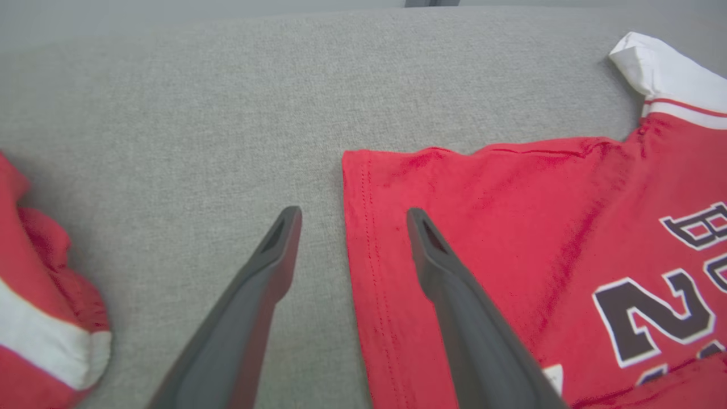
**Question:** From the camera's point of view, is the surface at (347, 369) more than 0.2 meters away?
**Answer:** no

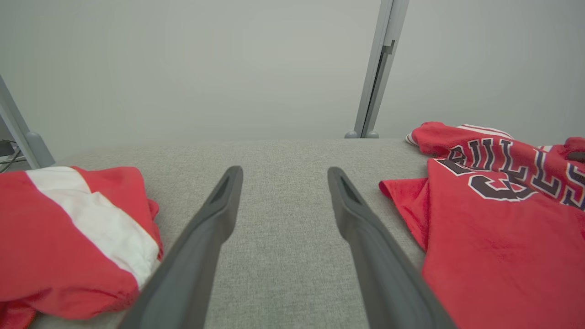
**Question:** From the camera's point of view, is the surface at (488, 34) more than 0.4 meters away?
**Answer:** yes

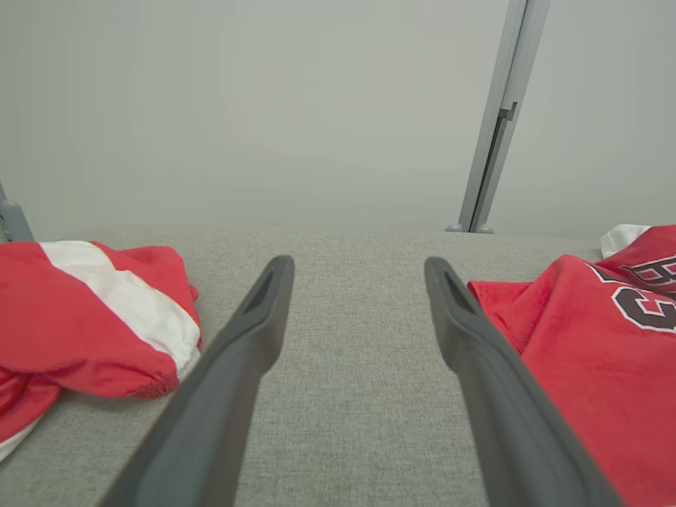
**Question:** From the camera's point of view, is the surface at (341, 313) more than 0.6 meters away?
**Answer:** no

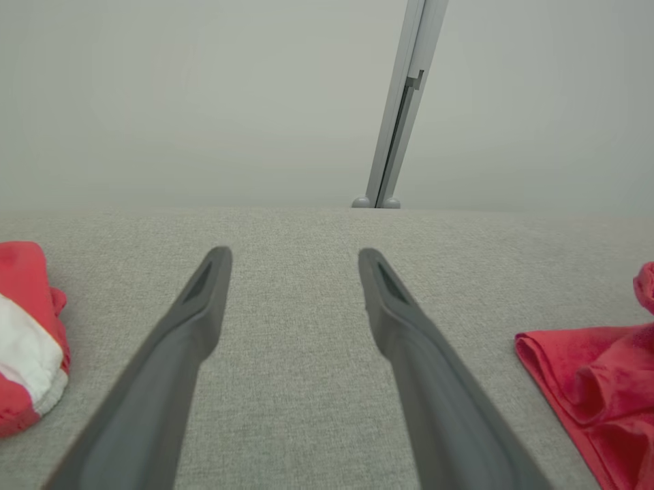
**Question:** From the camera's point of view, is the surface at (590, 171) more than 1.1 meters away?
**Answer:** no

